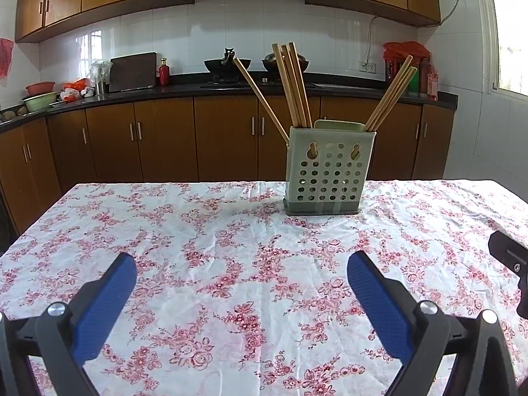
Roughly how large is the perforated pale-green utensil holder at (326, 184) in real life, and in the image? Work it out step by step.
Real size ≈ 15.8 cm
Opposite edges: (325, 214), (333, 120)
Apparent size = √((333 - 325)² + (214 - 120)²) = 94 px
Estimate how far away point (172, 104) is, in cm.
145.0
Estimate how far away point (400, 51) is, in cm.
162.8
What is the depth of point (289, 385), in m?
0.16
